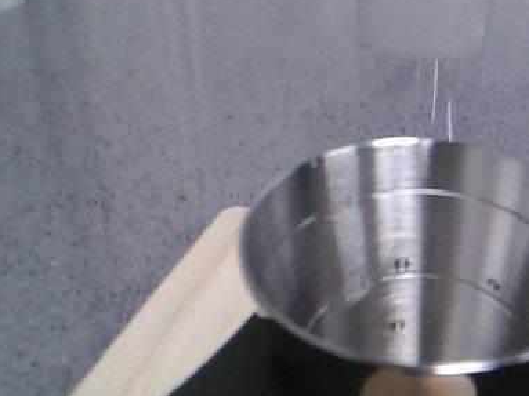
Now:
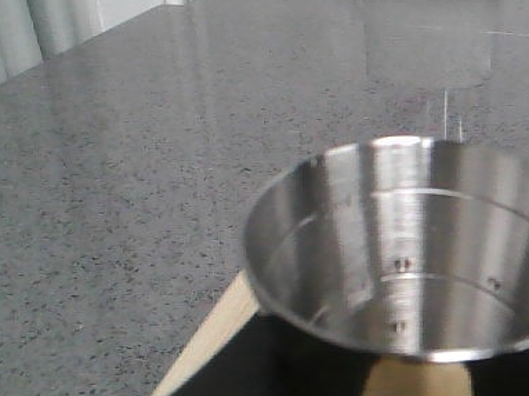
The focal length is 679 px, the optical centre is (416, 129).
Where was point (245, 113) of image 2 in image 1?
[231, 63]
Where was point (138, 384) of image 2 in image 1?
[111, 321]
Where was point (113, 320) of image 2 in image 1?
[88, 257]
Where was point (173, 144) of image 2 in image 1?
[156, 89]
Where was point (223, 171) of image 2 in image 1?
[206, 118]
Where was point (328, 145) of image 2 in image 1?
[315, 98]
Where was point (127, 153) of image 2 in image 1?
[108, 96]
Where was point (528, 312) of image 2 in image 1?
on the gripper
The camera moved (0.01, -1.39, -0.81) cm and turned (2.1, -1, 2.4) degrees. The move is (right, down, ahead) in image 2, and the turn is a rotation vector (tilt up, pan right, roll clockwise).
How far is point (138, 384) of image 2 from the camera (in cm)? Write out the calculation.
Same point in image 1: (111, 321)
Lens distortion: small
Without the rotation = (111, 321) rotated by (-2.1, 1, -2.4) degrees = (131, 359)
Disparity in y = 359 - 384 = -25 px
Pixels from centre = 359 - 129 = 230 px
Depth = (focal length * move down - pixels from centre * move ahead) / disparity = (679 * (-1.39) - 230 * (-0.81)) / (-25) = (-943.81 - (-186.3)) / (-25) = -757.51 / (-25) = 30.3 cm
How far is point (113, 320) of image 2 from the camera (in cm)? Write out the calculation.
Same point in image 1: (88, 257)
Lens distortion: small
Without the rotation = (88, 257) rotated by (-2.1, 1, -2.4) degrees = (106, 295)
Disparity in y = 295 - 320 = -25 px
Pixels from centre = 295 - 129 = 166 px
Depth = (focal length * move down - pixels from centre * move ahead) / disparity = (679 * (-1.39) - 166 * (-0.81)) / (-25) = (-943.81 - (-134.46)) / (-25) = -809.35 / (-25) = 32.4 cm
